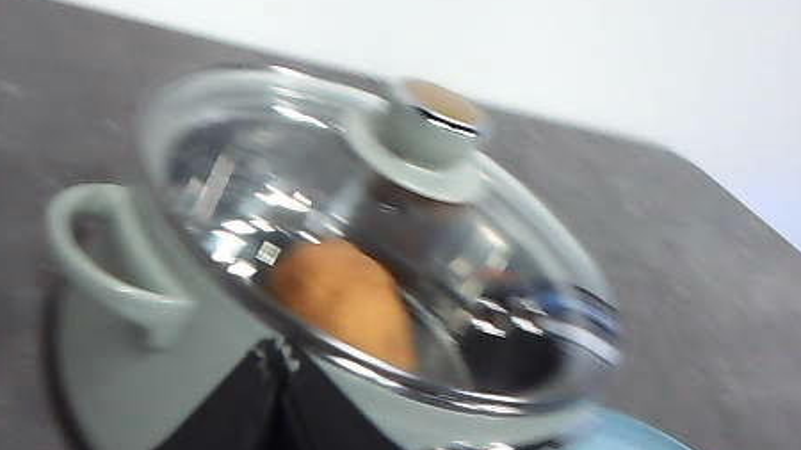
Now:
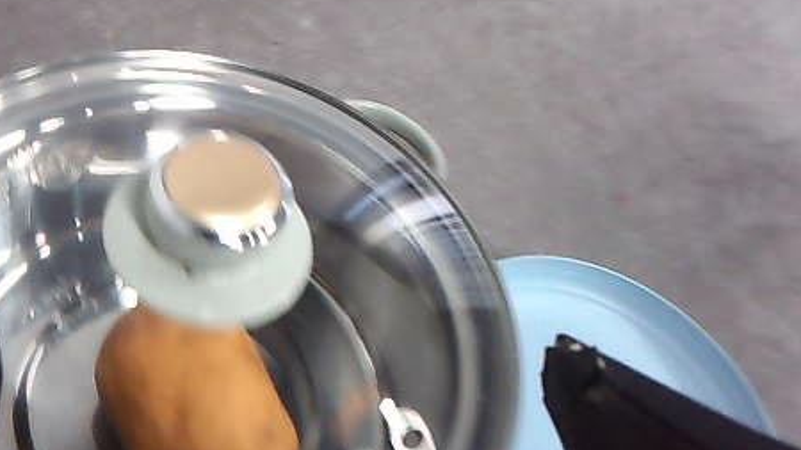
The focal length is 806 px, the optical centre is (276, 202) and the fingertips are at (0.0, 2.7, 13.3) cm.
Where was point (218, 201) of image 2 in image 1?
[435, 107]
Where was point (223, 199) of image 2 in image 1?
[441, 108]
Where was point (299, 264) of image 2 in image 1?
[473, 187]
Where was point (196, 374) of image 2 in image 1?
[355, 281]
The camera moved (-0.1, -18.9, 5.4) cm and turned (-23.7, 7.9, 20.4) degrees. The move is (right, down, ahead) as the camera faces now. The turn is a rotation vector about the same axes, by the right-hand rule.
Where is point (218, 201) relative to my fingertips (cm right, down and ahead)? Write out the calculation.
Same point in image 1: (435, 107)
Lens distortion: small
Without the rotation = (435, 107) rotated by (23.7, -7.9, -20.4) degrees = (224, -299)
Shift in y = -299 − 201 = -500 px
Pixels from centre = -299 − 202 = -501 px
Depth = (focal length × move down − pixels from centre × move ahead) ÷ shift = (806 × (-18.9) − (-501) × 5.4) ÷ (-500) = (-15233.4 − (-2705.4)) ÷ (-500) = -12528 ÷ (-500) = 25.1 cm
Right of the camera = (x − centre x) × depth ÷ focal length = (218 − 276) × 25.1 ÷ 806 = -1.8 cm
Down from the camera = (y − centre y) × depth ÷ focal length = (201 − 202) × 25.1 ÷ 806 = 0.0 cm
Offset = (right, down, depth) − fingertips = (-1.8, 0.0, 25.1) − (0.0, 2.7, 13.3) = (-1.8, -2.7, 11.8) cm
Between the fingers? no
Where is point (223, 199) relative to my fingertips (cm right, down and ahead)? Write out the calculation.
Same point in image 1: (441, 108)
Lens distortion: small
Without the rotation = (441, 108) rotated by (23.7, -7.9, -20.4) degrees = (231, -300)
Shift in y = -300 − 199 = -499 px
Pixels from centre = -300 − 202 = -502 px
Depth = (focal length × move down − pixels from centre × move ahead) ÷ shift = (806 × (-18.9) − (-502) × 5.4) ÷ (-499) = (-15233.4 − (-2710.8)) ÷ (-499) = -12522.6 ÷ (-499) = 25.1 cm
Right of the camera = (x − centre x) × depth ÷ focal length = (223 − 276) × 25.1 ÷ 806 = -1.7 cm
Down from the camera = (y − centre y) × depth ÷ focal length = (199 − 202) × 25.1 ÷ 806 = -0.1 cm
Offset = (right, down, depth) − fingertips = (-1.7, -0.1, 25.1) − (0.0, 2.7, 13.3) = (-1.7, -2.8, 11.8) cm
Between the fingers? no
